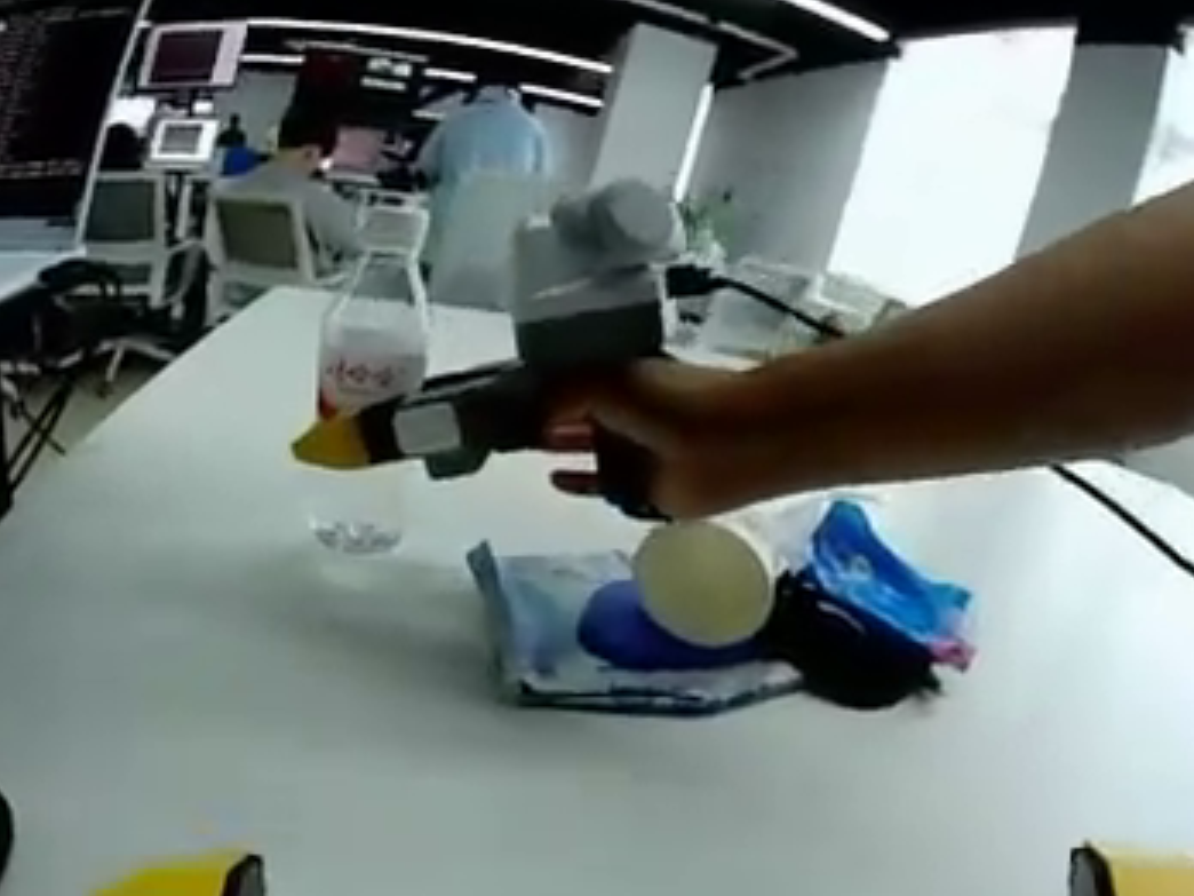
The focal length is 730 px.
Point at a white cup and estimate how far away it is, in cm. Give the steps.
Position in the image: (708, 578)
Opposite edges: (636, 583), (773, 583)
Apparent size = 773 - 636 = 137 px
Physical size ≈ 7.1 cm
Distance = focal length · physical size / apparent size = 730 · 7.1 / 137 = 37.8 cm
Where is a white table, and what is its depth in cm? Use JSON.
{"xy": [612, 842], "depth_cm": 26.7}
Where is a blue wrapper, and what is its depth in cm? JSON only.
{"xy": [893, 571], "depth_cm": 44.0}
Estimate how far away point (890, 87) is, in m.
3.827
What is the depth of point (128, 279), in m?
2.050
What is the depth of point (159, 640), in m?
0.288
